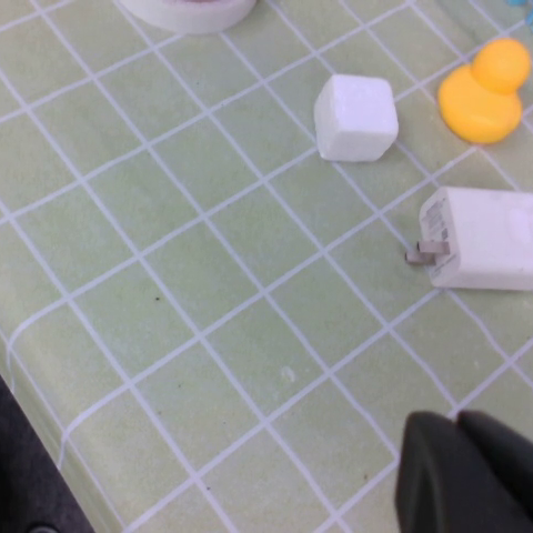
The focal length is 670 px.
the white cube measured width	4.2 centimeters
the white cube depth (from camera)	33.8 centimeters
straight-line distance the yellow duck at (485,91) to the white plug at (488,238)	9.3 centimeters
